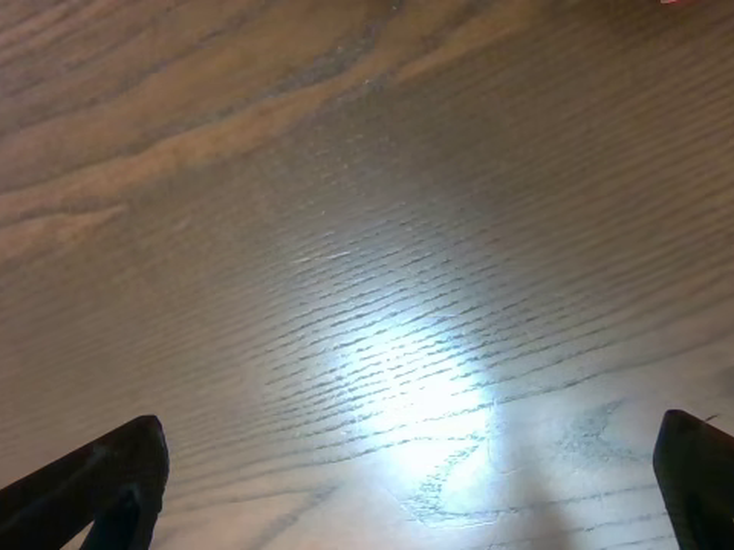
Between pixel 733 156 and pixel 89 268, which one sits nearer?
pixel 733 156

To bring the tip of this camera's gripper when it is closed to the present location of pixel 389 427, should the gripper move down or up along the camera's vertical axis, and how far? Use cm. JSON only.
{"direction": "down", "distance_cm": 4.6}

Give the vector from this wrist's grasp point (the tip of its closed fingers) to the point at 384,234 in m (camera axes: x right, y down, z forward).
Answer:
(0.001, -0.053, 0.136)

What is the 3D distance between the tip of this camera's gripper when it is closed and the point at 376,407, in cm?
16.9

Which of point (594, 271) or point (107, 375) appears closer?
point (594, 271)

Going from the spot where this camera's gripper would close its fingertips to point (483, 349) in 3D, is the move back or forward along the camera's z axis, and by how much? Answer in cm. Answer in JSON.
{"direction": "forward", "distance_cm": 14.5}

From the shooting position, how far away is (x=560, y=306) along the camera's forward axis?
0.745ft

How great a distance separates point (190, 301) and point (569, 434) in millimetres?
205

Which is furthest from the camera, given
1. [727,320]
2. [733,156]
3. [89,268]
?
[89,268]

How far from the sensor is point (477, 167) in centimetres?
21.4

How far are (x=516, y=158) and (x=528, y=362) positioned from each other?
9.9 centimetres

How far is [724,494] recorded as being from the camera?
0.235ft

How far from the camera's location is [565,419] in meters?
0.245

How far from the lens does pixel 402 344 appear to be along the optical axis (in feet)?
0.809

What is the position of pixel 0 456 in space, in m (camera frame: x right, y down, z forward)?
(-0.216, 0.107, 0.310)

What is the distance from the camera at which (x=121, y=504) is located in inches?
3.38

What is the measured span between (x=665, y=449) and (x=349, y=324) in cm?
17.2

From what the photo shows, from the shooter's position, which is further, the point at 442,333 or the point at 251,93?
the point at 442,333

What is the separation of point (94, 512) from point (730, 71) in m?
0.246

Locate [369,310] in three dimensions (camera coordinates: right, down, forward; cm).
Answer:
(0.2, 1.8, 24.4)

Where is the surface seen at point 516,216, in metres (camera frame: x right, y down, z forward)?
(0.067, -0.026, 0.218)

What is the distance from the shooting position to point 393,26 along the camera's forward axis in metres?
0.202

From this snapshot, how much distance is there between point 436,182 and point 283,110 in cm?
7.4

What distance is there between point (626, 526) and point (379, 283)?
191 millimetres

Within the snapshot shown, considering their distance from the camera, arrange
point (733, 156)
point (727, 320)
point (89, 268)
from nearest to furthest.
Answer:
point (733, 156), point (727, 320), point (89, 268)

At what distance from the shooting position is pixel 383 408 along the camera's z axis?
26.0 centimetres

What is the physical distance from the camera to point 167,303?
10.24 inches
